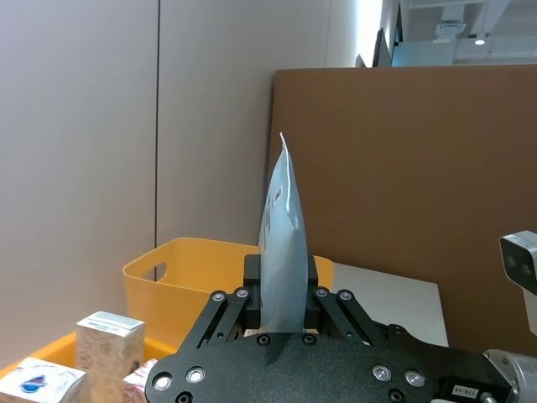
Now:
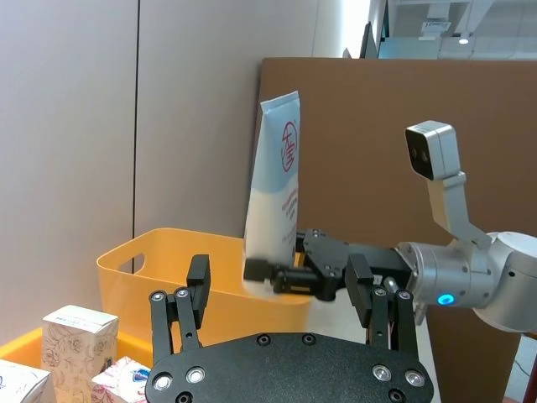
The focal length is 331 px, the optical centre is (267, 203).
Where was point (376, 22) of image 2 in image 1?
[388, 28]
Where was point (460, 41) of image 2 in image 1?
[476, 42]
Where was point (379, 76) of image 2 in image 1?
[391, 84]
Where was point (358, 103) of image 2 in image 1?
[371, 111]
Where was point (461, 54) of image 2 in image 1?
[477, 56]
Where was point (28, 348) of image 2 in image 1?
[65, 351]
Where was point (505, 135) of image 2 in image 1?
[521, 139]
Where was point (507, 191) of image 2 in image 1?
[525, 195]
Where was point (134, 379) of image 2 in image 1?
hidden
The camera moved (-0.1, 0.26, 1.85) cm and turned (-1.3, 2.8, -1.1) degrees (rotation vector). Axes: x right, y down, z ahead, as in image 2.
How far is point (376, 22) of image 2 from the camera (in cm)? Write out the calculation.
Same point in image 1: (388, 28)
Lens distortion: small
Without the rotation = (388, 28) rotated by (1.3, -2.8, 1.1) degrees = (375, 24)
Disparity in y = 24 - 22 = 2 px, too small to triangulate
Estimated depth: about 317.0 cm
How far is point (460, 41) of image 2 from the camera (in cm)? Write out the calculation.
Same point in image 1: (476, 42)
Lens distortion: small
Without the rotation = (476, 42) rotated by (1.3, -2.8, 1.1) degrees = (459, 41)
Disparity in x = 459 - 460 = -1 px, too small to triangulate
Estimated depth: about 428.0 cm
